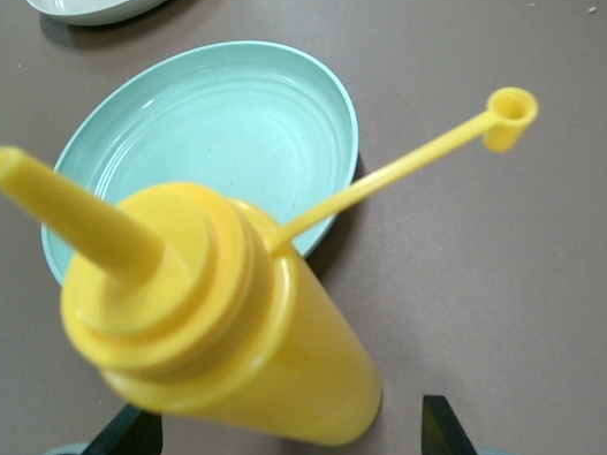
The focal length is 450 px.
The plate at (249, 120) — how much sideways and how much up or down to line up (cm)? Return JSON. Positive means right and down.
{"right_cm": -3.8, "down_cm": -12.5}

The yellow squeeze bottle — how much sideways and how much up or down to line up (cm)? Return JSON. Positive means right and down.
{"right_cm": -1.2, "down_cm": -6.0}

